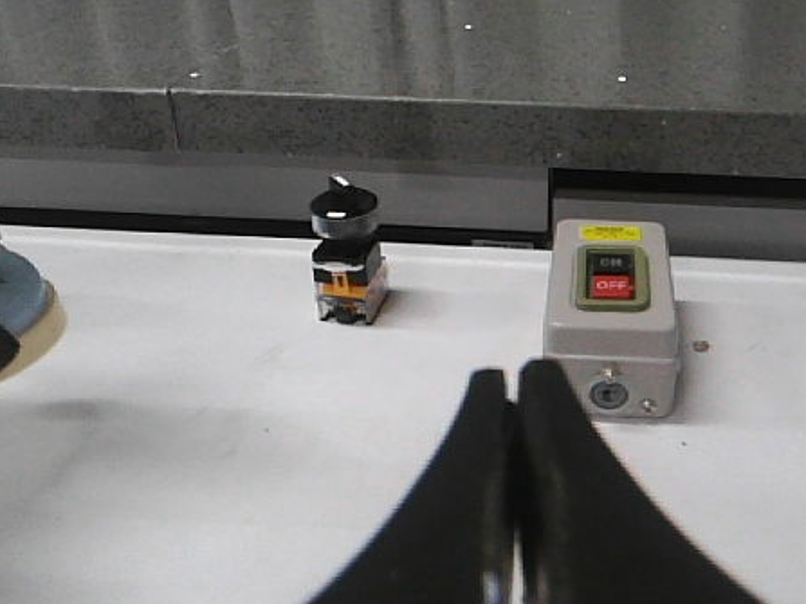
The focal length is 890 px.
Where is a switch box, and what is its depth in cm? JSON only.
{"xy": [612, 320], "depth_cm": 38.2}
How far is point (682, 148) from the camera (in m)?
0.496
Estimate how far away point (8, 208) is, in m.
0.582
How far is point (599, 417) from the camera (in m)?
0.397
